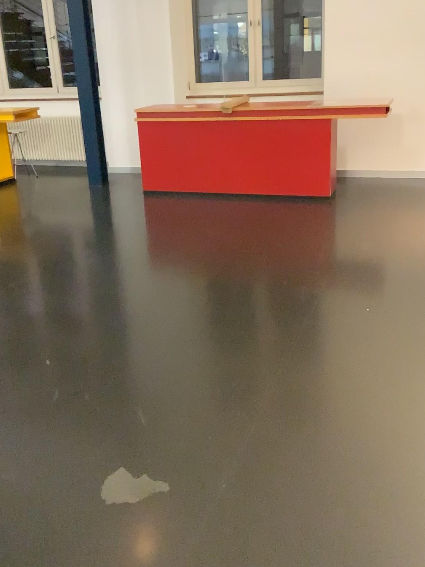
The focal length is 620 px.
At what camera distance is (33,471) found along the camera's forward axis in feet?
7.48

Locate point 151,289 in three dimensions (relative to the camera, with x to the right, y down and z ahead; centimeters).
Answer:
(-38, 4, 391)

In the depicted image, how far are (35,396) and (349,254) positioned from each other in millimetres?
2470

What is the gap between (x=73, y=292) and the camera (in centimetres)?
392

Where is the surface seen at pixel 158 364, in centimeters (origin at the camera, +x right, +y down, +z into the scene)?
(-26, 39, 299)

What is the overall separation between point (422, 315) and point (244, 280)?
1134mm

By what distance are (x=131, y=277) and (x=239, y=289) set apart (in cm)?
75

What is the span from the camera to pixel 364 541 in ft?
6.28

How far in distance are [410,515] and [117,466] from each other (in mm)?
1017

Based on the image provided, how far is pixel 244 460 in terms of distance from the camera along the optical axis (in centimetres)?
229

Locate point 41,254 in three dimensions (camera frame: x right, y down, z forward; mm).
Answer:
(-1297, -221, 4650)

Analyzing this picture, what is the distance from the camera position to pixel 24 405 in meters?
2.70

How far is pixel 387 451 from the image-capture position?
230 cm

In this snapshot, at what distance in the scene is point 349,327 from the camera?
3289 mm

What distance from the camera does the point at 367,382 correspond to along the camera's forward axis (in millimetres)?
2758

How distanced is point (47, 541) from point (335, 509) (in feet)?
3.00

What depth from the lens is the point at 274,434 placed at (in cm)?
244
